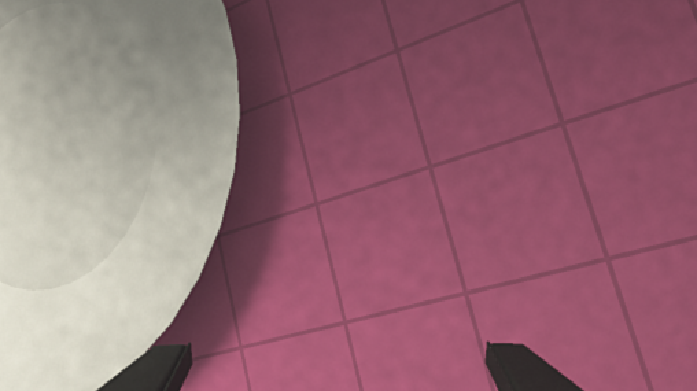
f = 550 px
The approach-axis offset between the TCP and the plate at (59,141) is 12.2 cm.
The surface at (129,185) lies to the gripper's left.
From the fingertips, the distance to the surface at (28,10) comes to 22.5 cm.
To line the gripper up with the plate in its own frame, it must move 3.1 cm up.
From the hand's current position, the plate is to the left.
